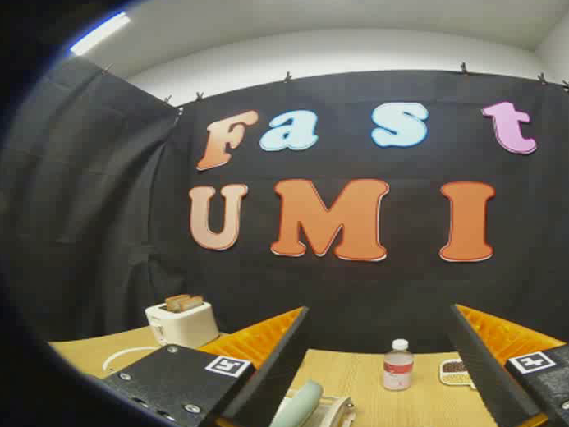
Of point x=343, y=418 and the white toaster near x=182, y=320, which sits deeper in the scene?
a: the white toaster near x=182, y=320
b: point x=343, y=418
a
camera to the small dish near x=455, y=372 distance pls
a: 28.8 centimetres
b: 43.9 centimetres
b
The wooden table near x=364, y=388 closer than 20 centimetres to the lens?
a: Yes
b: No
b
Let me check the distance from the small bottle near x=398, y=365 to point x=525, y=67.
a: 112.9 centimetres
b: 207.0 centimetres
b
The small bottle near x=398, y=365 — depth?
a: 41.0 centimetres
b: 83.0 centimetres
a
